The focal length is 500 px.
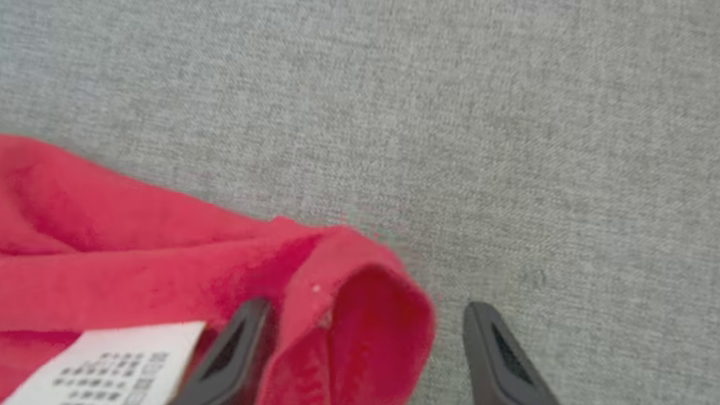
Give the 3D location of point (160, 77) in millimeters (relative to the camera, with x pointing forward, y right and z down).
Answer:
(142, -55, -34)

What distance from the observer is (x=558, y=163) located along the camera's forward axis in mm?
129

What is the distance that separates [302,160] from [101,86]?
0.203 ft

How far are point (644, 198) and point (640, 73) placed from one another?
0.115 feet

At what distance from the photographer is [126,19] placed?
0.148 metres

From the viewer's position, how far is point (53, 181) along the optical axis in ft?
0.412

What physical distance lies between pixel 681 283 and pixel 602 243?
22 mm

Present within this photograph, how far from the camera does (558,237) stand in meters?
0.124

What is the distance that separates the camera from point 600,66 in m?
0.135

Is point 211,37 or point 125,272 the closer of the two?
point 125,272

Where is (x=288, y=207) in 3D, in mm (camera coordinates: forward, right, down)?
(128, -18, 2)

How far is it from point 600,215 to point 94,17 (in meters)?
0.151

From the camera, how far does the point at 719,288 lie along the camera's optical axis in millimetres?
119

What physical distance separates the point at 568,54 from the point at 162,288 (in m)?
0.119

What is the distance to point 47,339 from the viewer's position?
0.113 m

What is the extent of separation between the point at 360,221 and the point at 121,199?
0.194ft

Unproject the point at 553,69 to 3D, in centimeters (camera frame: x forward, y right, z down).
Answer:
(13.6, 5.3, -3.6)

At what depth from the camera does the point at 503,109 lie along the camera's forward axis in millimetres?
133

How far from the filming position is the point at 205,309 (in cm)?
10.9
